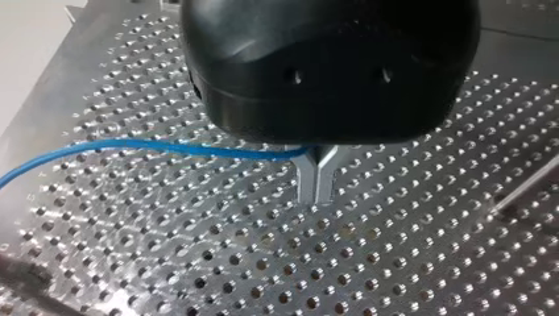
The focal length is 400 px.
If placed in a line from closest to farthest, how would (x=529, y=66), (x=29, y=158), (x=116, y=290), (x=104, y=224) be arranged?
(x=116, y=290) → (x=104, y=224) → (x=29, y=158) → (x=529, y=66)

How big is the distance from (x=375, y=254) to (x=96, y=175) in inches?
8.86

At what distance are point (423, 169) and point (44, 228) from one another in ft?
0.988

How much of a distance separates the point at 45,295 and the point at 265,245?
0.492 ft

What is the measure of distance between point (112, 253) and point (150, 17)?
24.9 cm

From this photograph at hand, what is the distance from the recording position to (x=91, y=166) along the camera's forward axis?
32.2 cm

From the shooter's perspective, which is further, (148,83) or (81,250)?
(148,83)

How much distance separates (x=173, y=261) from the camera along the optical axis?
0.289 meters

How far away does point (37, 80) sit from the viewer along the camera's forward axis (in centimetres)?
36.3

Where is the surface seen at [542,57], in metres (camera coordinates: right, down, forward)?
(0.273, -0.115, 0.422)

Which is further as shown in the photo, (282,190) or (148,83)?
(148,83)

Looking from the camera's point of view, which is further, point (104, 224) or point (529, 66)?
point (529, 66)

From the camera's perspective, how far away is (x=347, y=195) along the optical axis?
0.324 m

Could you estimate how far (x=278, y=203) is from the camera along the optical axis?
317 mm

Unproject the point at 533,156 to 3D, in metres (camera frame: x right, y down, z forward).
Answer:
(0.222, -0.010, 0.357)

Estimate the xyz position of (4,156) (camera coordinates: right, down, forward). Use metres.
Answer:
(-0.223, -0.009, 0.322)

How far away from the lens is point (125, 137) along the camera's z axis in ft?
1.110

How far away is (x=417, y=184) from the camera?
334 mm

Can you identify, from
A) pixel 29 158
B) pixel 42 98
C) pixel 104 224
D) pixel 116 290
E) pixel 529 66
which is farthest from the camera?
pixel 529 66

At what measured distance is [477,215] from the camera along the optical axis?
12.72 inches

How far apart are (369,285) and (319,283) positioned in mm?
37

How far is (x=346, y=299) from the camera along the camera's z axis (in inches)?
11.16

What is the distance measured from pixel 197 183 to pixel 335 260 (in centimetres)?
12.3
